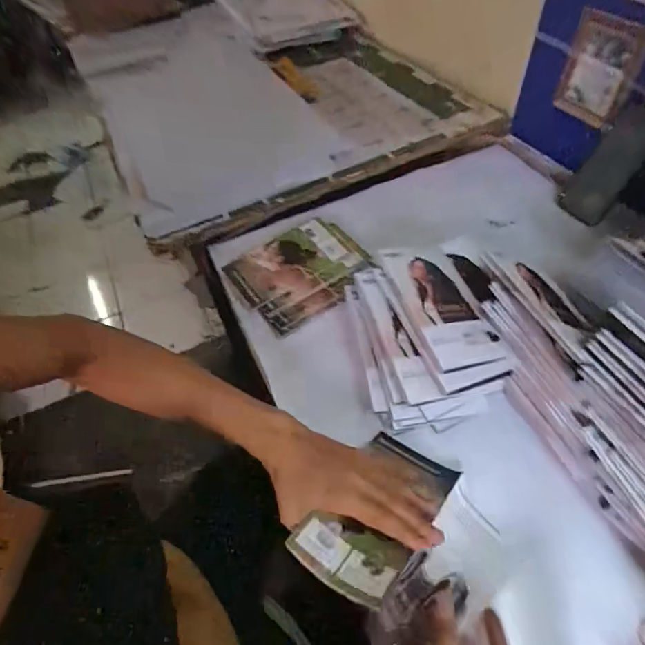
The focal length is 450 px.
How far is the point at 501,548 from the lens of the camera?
0.463 meters

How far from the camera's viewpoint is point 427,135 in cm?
87.9

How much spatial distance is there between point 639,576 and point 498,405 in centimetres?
19.4

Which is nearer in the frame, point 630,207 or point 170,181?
point 630,207

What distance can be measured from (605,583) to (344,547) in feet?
0.823

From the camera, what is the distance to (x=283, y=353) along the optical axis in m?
0.621

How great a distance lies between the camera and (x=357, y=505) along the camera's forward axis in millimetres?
410

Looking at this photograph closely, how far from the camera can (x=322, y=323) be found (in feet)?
1.952

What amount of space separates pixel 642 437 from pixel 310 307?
40.4 centimetres

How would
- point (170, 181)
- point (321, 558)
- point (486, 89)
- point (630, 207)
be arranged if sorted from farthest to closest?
point (170, 181)
point (486, 89)
point (630, 207)
point (321, 558)

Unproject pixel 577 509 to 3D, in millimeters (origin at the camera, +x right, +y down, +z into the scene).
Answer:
(263, 193, 463)

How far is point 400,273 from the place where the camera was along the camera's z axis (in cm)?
54.0

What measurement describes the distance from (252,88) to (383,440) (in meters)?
0.813

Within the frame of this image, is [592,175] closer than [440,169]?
Yes

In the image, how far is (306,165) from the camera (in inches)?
41.56

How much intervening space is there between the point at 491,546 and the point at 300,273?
42.3 cm

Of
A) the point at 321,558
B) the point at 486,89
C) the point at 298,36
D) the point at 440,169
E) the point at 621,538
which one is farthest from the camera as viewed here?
the point at 298,36

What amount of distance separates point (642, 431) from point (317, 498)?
30.3cm

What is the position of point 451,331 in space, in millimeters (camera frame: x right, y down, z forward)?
(144, 10, 499)

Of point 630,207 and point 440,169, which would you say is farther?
point 440,169

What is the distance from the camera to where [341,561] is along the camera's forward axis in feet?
1.301

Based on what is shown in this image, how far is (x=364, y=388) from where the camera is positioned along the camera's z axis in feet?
1.950

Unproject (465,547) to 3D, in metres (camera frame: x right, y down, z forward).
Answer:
(0.143, 0.225, 0.450)
